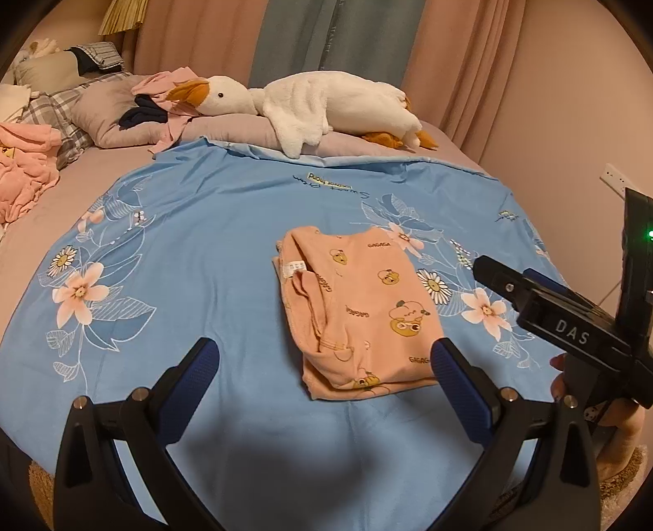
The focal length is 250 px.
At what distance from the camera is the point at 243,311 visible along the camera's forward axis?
266 mm

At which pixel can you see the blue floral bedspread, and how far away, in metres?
(183, 263), 0.296 metres

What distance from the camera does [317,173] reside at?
54.8 centimetres

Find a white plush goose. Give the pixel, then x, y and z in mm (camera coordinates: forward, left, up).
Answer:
(319, 101), at (587, 20, 446)

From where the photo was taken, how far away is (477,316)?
339 mm

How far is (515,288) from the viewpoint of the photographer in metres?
0.118

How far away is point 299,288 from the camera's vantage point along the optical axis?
239mm

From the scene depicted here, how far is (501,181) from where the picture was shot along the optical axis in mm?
1262

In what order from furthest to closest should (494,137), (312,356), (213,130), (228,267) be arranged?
(494,137), (213,130), (228,267), (312,356)

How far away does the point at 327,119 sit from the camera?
0.662 m

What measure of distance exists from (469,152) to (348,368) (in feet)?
5.738

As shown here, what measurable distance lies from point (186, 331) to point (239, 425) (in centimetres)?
11.2

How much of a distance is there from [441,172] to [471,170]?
179mm

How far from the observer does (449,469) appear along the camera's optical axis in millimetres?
166

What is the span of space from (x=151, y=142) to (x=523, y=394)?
1.023 meters

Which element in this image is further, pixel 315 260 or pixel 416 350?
pixel 315 260

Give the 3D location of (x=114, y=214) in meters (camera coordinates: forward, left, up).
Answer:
(0.321, 0.370, 0.090)

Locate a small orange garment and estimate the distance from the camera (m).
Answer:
(359,312), 0.271 m

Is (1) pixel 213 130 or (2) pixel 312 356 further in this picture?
(1) pixel 213 130

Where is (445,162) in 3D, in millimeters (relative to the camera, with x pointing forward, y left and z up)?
(678, -366, 319)
